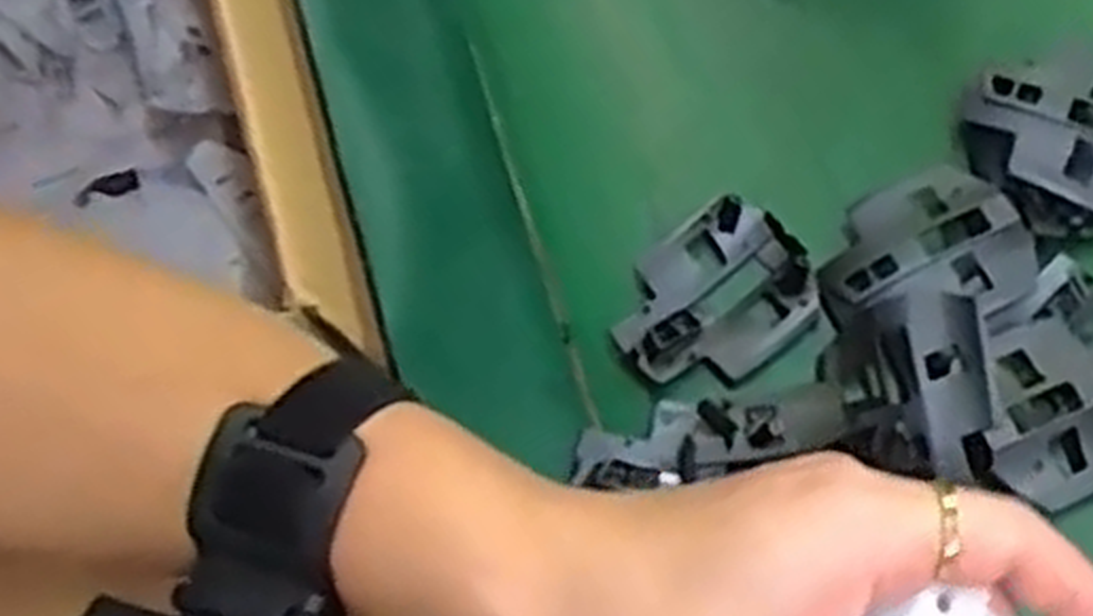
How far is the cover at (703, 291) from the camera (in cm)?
42.9
